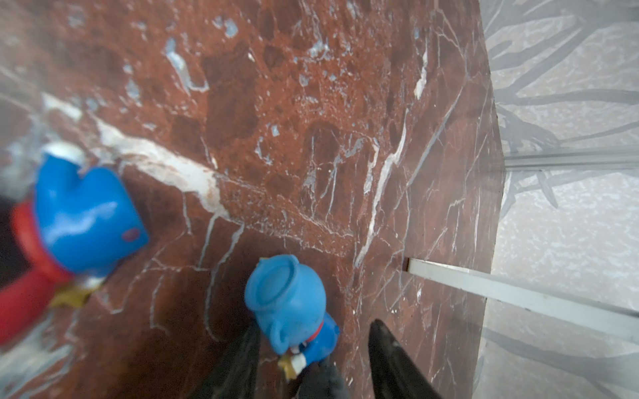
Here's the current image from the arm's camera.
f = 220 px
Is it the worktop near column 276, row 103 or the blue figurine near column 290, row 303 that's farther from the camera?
worktop

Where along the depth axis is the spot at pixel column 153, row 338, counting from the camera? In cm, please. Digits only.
7.4

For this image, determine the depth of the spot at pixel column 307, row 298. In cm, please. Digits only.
8.4

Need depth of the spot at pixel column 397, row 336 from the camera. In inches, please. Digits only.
7.6

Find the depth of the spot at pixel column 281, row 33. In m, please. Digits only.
0.100

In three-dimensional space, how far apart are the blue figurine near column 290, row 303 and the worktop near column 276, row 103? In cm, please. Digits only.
7.8

